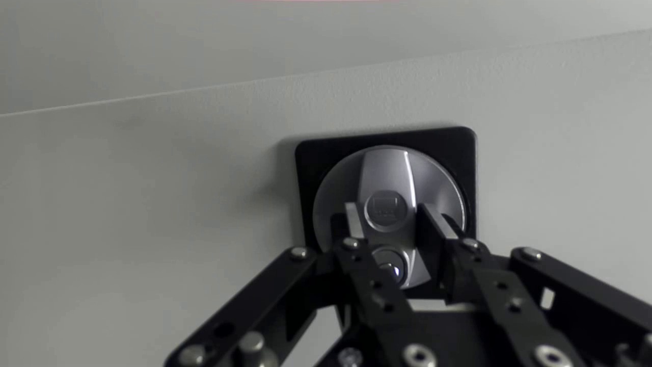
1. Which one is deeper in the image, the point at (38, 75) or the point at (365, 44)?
The point at (38, 75)
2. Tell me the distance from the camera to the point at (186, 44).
~501 mm
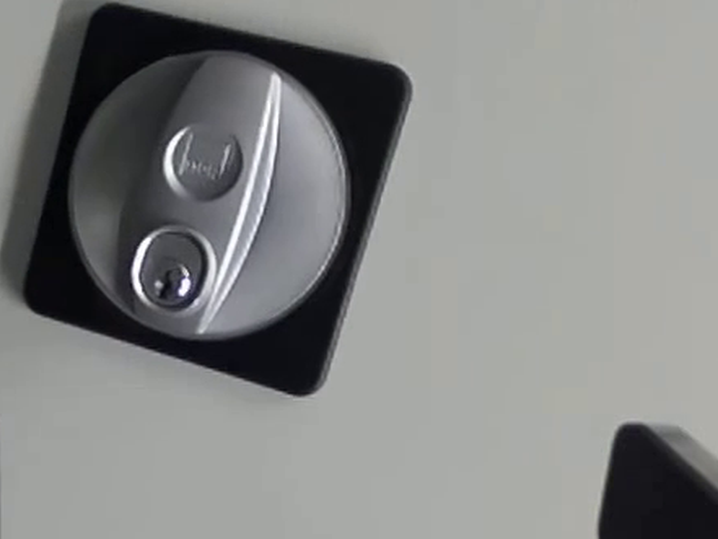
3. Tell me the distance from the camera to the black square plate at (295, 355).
~293 mm
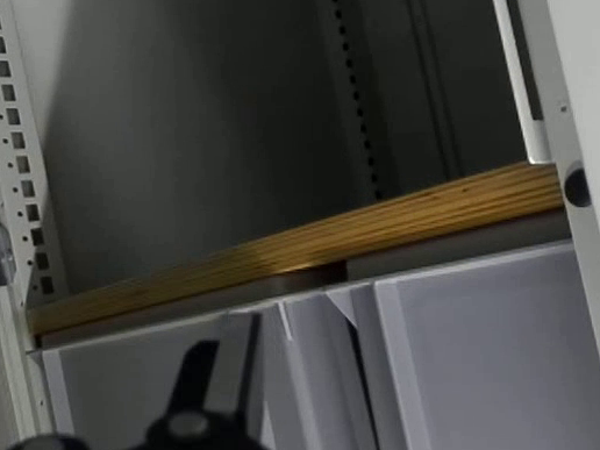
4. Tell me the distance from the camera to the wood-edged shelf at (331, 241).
~467 mm
